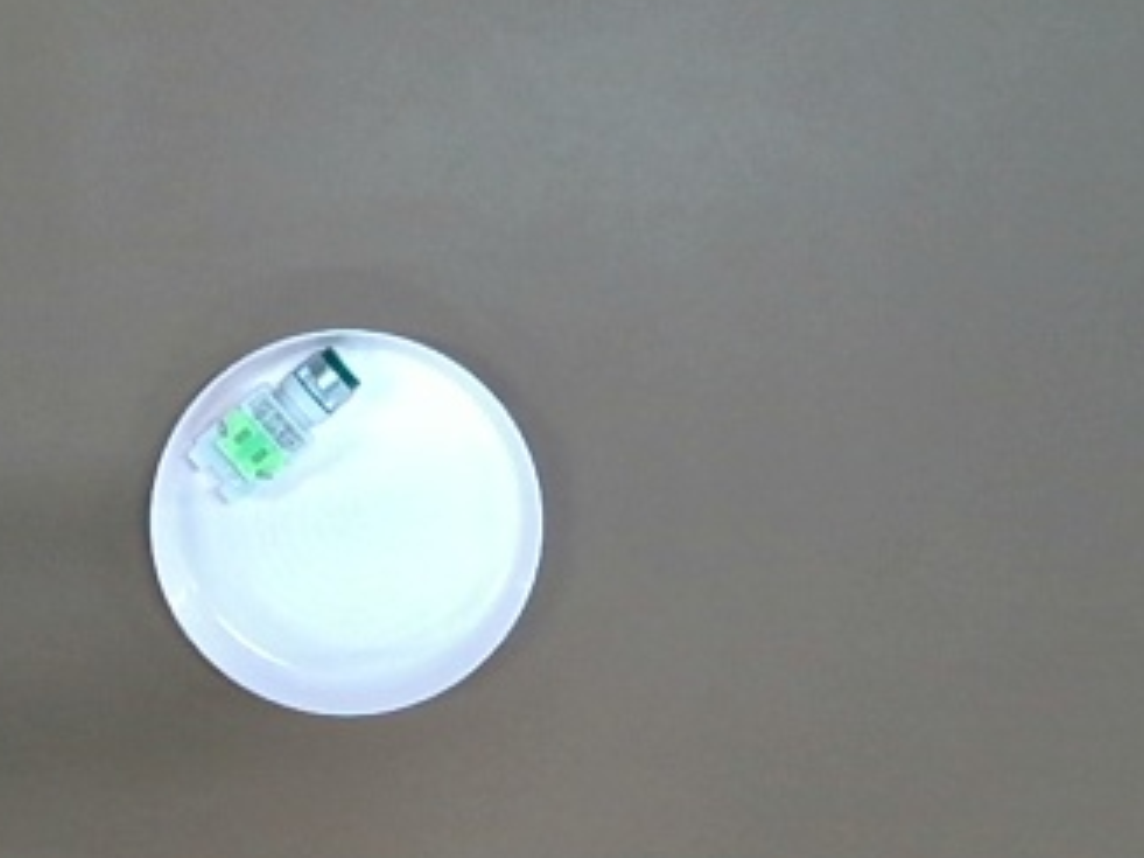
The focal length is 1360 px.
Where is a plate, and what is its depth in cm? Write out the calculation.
Pixel: (369, 572)
Opposite edges: (152, 521), (540, 521)
Apparent size = 540 − 152 = 388 px
True size ≈ 18.4 cm
Depth = focal length × true size ÷ apparent size = 1360 × 18.4 ÷ 388 = 64.5 cm
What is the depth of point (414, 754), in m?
0.679
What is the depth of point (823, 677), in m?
0.684
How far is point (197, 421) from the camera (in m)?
0.627
